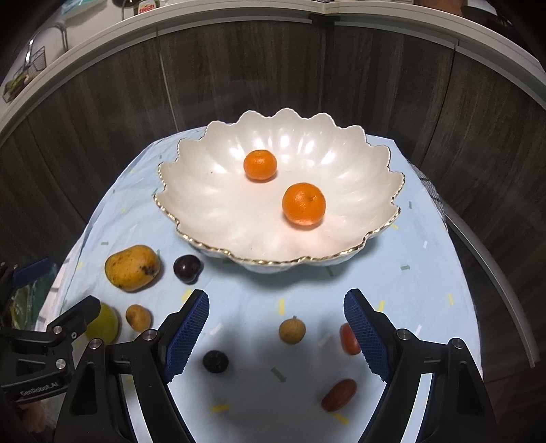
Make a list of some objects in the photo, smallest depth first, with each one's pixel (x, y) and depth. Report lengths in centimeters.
- dark blueberry: [214, 361]; 14.2 cm
- small brown longan: [139, 318]; 15.2 cm
- small brown longan: [291, 331]; 15.3 cm
- yellow mango: [130, 269]; 17.1 cm
- dark blueberry: [187, 268]; 18.9 cm
- white scalloped bowl: [209, 197]; 26.0 cm

